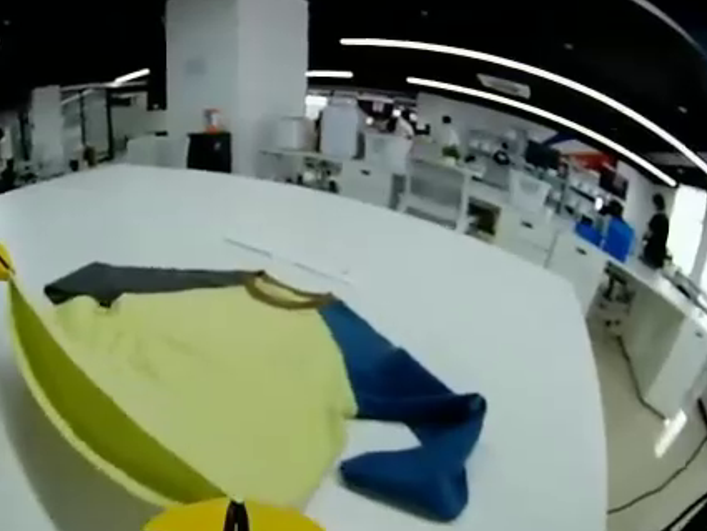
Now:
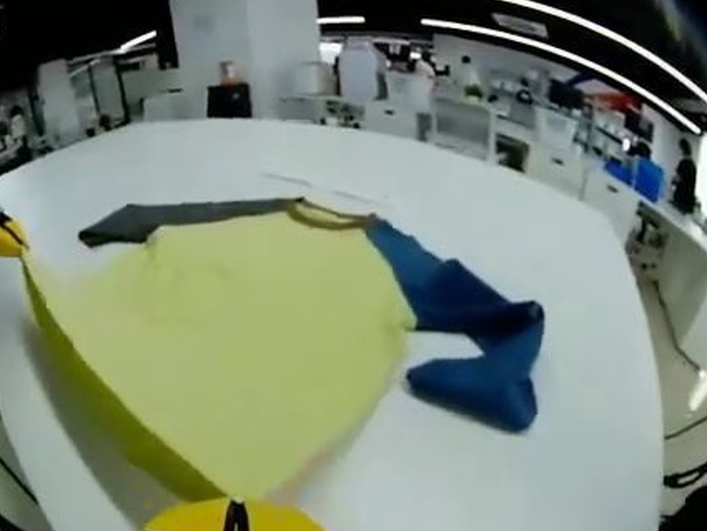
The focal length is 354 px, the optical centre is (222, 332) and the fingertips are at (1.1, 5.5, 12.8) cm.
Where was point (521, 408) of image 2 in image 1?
[451, 499]
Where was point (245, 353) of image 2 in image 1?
[190, 433]
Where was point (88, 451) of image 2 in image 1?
[48, 494]
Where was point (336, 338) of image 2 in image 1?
[278, 425]
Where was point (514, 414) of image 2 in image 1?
[443, 505]
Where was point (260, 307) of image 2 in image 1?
[208, 387]
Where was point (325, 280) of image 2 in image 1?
[274, 363]
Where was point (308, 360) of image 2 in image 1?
[249, 445]
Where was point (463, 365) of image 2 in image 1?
[398, 456]
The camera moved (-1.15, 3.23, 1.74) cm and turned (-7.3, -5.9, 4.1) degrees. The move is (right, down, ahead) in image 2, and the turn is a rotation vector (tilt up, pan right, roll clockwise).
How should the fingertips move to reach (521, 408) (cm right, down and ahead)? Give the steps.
Match in image 1: (451, 499)
Lens distortion: too large to triangulate
Estimated depth ≈ 18.4 cm
Right of the camera ≈ 21.7 cm
Down from the camera ≈ 5.5 cm
From the fingertips = (right, down, depth) - fingertips = (21.7, 5.5, 18.4) - (1.1, 5.5, 12.8) = (20.6, 0.0, 5.6) cm
Between the fingers? no
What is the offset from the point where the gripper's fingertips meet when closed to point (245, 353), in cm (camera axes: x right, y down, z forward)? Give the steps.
Match in image 1: (190, 433)
Lens distortion: too large to triangulate
Estimated depth ≈ 28.0 cm
Right of the camera = (x - centre x) · depth / focal length = (245 - 222) · 28.0 / 354 = 1.8 cm
Down from the camera = (y - centre y) · depth / focal length = (353 - 332) · 28.0 / 354 = 1.7 cm
From the fingertips = (right, down, depth) - fingertips = (1.8, 1.7, 28.0) - (1.1, 5.5, 12.8) = (0.7, -3.8, 15.2) cm
Between the fingers? no
